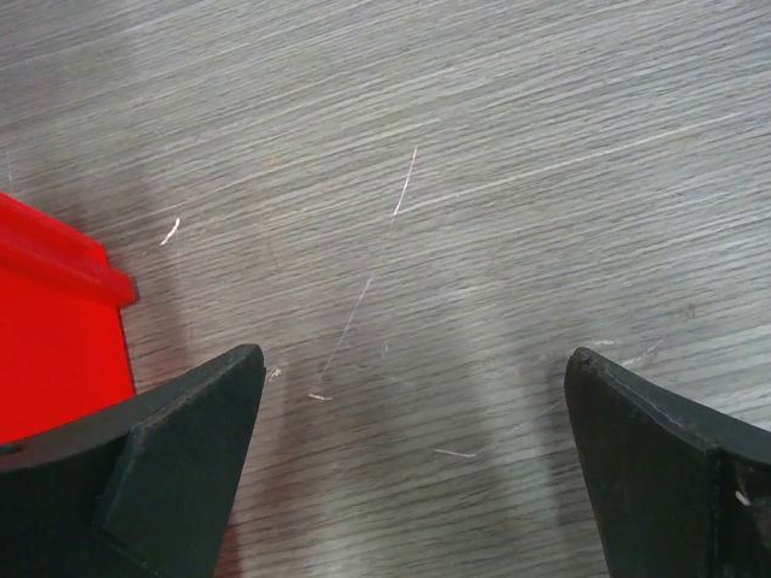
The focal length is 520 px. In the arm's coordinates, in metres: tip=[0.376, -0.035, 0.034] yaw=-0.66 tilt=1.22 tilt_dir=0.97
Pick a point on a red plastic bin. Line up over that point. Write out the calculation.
Red plastic bin: at (23, 294)
Spot straight below the gripper: (420, 371)
Error right in the image ~ -0.101 m
Error up in the image ~ 0.015 m
Image right, in the arm's axes = (cos(yaw), sin(yaw)) = (cos(-0.66), sin(-0.66)) = (0.790, -0.613)
Image up, in the arm's axes = (-sin(yaw), cos(yaw)) = (0.613, 0.790)
Move = error right * image right + error up * image up = -0.101 * (0.790, -0.613) + 0.015 * (0.613, 0.790) = (-0.071, 0.074) m
Goal = tip + move = (0.376, -0.035) + (-0.071, 0.074) = (0.305, 0.039) m
Length of the move = sqrt((-0.071)**2 + 0.074**2) = 0.103 m
Lined up already (within 0.02 m)? 0.103 >= 0.02, so no
